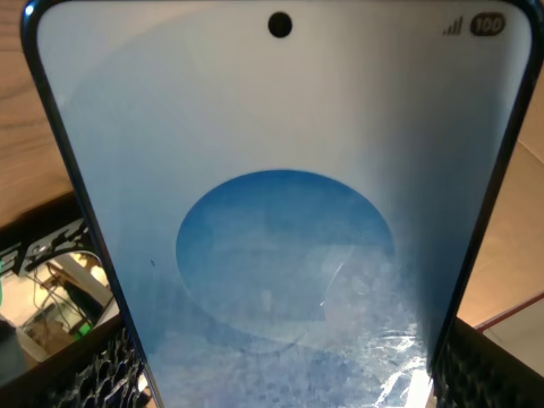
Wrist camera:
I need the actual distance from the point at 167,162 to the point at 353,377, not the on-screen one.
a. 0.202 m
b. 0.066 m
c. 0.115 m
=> b
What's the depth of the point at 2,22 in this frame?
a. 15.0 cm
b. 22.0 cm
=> b
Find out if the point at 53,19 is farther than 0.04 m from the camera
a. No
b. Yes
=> b
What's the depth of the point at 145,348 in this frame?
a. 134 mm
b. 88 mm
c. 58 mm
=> b
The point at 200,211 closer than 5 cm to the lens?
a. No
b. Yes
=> a
